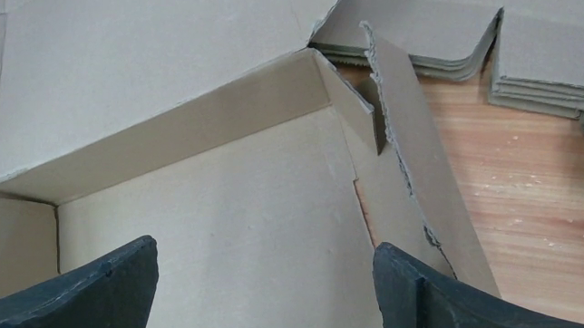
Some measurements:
Prompt: What's the distance between the gripper's fingertips and the paper box @ 141,107? Round it.
Response: Around 16 cm.

